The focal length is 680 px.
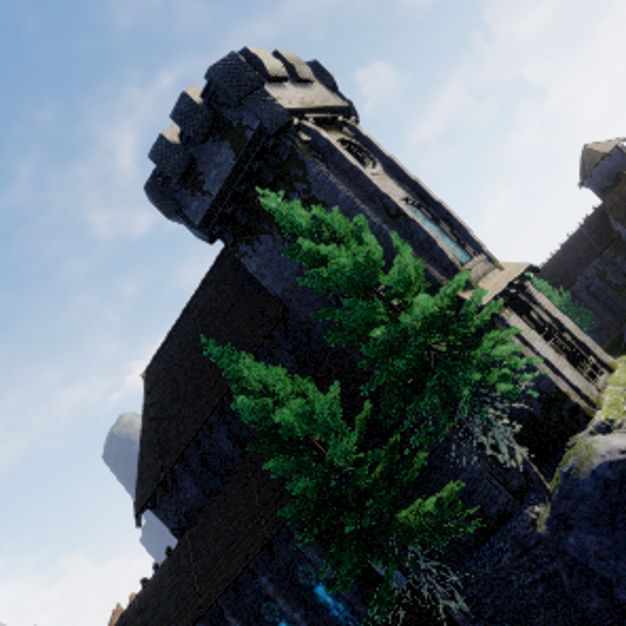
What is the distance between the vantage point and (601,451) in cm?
1878

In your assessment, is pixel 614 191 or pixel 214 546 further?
pixel 614 191

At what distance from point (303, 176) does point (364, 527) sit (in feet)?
44.2

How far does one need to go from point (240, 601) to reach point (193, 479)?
6.39m

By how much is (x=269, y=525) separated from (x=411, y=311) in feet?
44.7

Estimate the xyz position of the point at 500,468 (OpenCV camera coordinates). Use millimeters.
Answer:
(6752, 5449, 24056)

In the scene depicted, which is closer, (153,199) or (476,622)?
(476,622)

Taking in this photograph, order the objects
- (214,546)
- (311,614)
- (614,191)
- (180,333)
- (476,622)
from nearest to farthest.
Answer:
(476,622) < (311,614) < (214,546) < (180,333) < (614,191)

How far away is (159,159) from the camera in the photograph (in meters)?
29.6

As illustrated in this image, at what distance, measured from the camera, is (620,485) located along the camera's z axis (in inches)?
727

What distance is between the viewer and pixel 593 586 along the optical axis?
19.9 metres

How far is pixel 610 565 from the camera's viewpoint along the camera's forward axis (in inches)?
746

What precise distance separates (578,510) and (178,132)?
21.9m

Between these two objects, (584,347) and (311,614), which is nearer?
(584,347)

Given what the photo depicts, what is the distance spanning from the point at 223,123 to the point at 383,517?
1643cm

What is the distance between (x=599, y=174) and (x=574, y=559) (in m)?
48.4

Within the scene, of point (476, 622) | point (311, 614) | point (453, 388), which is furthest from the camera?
point (311, 614)

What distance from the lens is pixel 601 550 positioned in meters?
18.8

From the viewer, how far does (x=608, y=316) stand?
6264 centimetres

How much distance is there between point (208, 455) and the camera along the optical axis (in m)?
34.8

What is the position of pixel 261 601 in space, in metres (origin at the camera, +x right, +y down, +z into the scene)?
(-1.90, 11.99, 30.84)

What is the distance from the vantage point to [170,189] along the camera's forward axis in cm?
3041

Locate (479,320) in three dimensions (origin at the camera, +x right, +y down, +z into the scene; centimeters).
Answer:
(510, 17, 2019)
